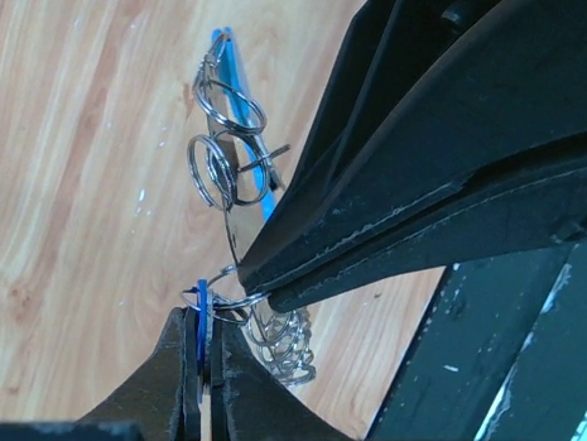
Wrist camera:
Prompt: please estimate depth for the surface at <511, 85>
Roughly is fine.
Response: Around 3 in.

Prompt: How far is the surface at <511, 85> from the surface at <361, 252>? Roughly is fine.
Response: Around 2 in.

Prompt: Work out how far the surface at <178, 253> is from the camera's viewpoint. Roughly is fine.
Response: Around 15 in.

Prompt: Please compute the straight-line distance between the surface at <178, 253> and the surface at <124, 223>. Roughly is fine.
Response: Around 2 in.

